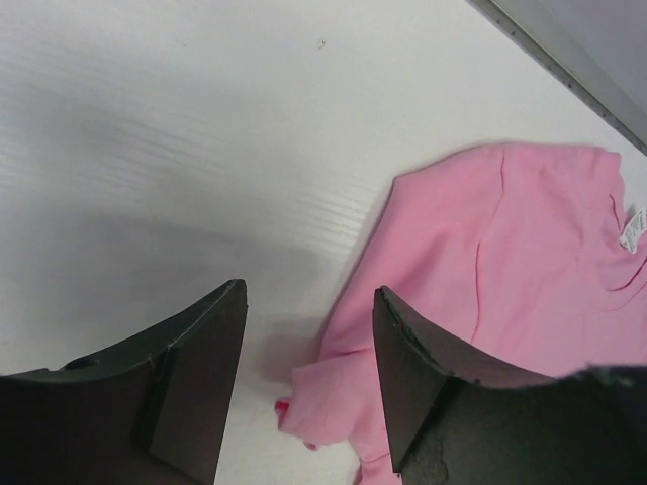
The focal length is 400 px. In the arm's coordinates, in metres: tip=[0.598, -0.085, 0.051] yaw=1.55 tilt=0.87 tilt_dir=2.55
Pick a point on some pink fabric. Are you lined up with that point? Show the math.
Pink fabric: pixel (495, 239)
Going straight down, the gripper lands at: (276, 276)
Error right in the image ≈ 0.147 m
Error up in the image ≈ 0.004 m
Image right, in the arm's axes = (cos(yaw), sin(yaw)) = (cos(1.55), sin(1.55)) = (0.021, 1.000)
Image up, in the arm's axes = (-sin(yaw), cos(yaw)) = (-1.000, 0.021)
Move = error right × image right + error up × image up = 0.147 × (0.021, 1.000) + 0.004 × (-1.000, 0.021) = (-0.001, 0.147) m
New position = tip + move = (0.598, -0.085) + (-0.001, 0.147) = (0.597, 0.062) m
Distance to move = √((-0.001)² + 0.147²) = 0.147 m
Lined up (within 0.02 m)? 0.147 ≥ 0.02, so no
